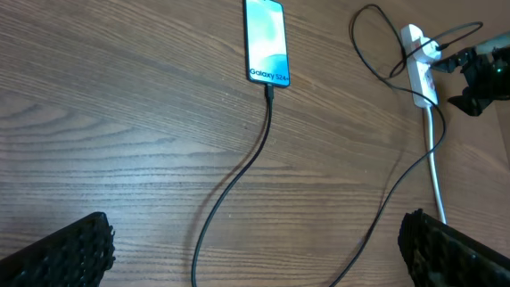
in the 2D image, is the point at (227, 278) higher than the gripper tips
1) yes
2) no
2
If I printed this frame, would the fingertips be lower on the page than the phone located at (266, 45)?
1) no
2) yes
2
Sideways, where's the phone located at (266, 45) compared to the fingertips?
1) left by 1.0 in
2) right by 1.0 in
2
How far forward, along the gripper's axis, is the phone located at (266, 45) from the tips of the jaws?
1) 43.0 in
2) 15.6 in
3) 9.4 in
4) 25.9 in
2
